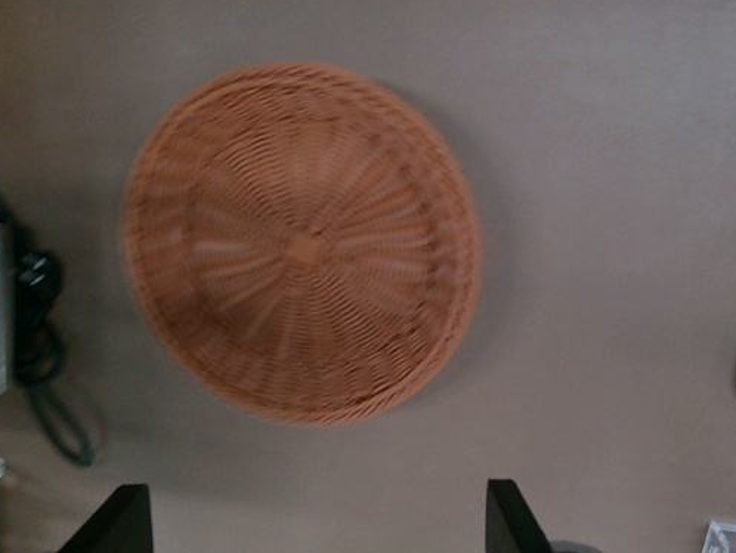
Input: Would the spot at (141,537) be farther from the viewpoint than the spot at (207,429)? (Y/N)
Output: N
Input: Range to the spot at (278,82), in cm? A rough figure will do.
Output: 42 cm, roughly.
Input: So how much further back is the spot at (124,355) than the spot at (470,53), then, in cm? A rough figure will do.
Output: Depth difference is 12 cm.
Input: What is the distance between the camera and the spot at (45,331), in cm? A rough figure will do.
Output: Maybe 57 cm.
Input: Tell me the distance between the spot at (124,355) and the spot at (470,53). I need it in cm. A rough figure will do.
Output: Straight line: 42 cm.
Input: Say the depth of the spot at (704,438). I need it in cm. A rough figure will do.
Output: It's 50 cm away.
Input: How much is the distance from the spot at (278,82) to the spot at (141,537), in cm? A rough figure will do.
Output: 35 cm
